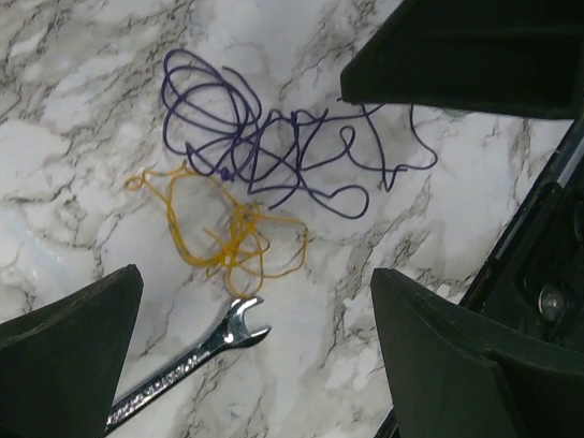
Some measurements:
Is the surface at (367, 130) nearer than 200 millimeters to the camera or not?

no

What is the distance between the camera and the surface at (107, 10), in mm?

223

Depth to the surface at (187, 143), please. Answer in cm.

23.4

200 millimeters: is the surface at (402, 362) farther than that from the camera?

no

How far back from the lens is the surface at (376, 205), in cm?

28.8

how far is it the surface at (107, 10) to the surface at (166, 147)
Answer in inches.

3.1

